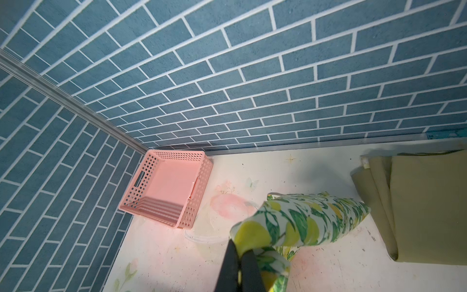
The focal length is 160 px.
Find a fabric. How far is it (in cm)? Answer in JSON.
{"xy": [412, 187], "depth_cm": 33.9}
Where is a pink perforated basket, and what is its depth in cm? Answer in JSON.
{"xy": [164, 192], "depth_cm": 69.6}
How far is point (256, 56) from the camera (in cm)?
34.3
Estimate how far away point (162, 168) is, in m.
0.772
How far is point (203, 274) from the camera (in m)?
0.477
